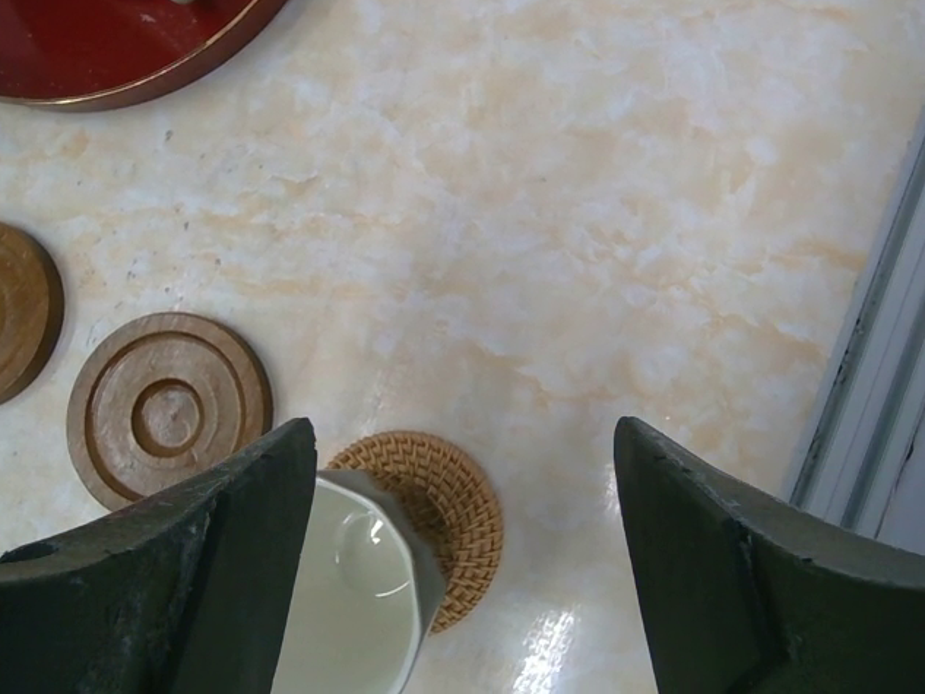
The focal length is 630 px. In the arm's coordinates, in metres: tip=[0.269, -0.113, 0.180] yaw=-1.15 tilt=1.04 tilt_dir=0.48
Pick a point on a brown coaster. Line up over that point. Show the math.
Brown coaster: pixel (418, 466)
Where the gripper would land: (501, 446)
Gap right in the picture ≈ -0.041 m
Gap up in the picture ≈ -0.010 m
Picture right, in the arm's axes = (cos(yaw), sin(yaw)) = (cos(-1.15), sin(-1.15)) = (0.408, -0.913)
Picture up, in the arm's axes = (-sin(yaw), cos(yaw)) = (0.913, 0.408)
Move = gap right × picture right + gap up × picture up = -0.041 × (0.408, -0.913) + (-0.010) × (0.913, 0.408) = (-0.026, 0.033) m
Target = tip + move = (0.269, -0.113) + (-0.026, 0.033) = (0.243, -0.080) m
Distance to move = √((-0.026)² + 0.033²) = 0.042 m
Lined up already (within 0.02 m)? 0.042 ≥ 0.02, so no
